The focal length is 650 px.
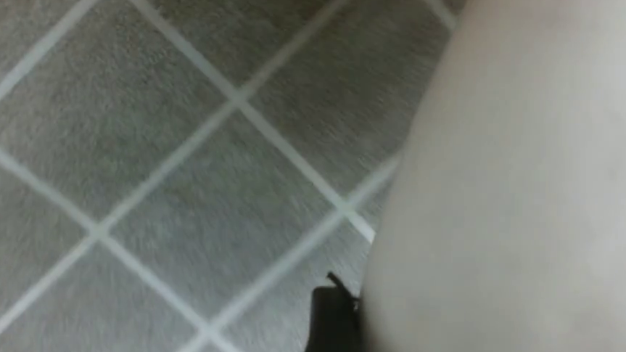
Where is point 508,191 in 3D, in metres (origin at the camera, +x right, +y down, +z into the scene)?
(0.026, 0.002, 0.089)

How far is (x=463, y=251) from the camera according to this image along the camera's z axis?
92 mm

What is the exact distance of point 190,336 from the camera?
0.523 ft

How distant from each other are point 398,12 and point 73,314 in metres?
0.103

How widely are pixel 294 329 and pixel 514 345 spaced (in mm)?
80

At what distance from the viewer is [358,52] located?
14.6 centimetres

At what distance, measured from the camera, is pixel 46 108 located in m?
0.141

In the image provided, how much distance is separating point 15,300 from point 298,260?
2.68 inches

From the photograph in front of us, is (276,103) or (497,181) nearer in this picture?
(497,181)

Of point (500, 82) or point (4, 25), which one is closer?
point (500, 82)

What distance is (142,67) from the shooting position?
0.141 meters

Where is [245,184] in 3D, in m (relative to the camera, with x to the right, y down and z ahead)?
(-0.016, 0.002, 0.151)

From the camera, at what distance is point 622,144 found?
0.084 metres

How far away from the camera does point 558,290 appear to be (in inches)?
3.42

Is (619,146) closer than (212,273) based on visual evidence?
Yes

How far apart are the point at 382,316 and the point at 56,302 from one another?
0.290 feet

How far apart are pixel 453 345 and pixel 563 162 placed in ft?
0.095

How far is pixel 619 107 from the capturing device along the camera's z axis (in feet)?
0.276

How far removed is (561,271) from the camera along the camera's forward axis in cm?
8.7

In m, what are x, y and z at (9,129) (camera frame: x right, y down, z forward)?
(-0.067, -0.010, 0.141)

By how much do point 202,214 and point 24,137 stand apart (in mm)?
43
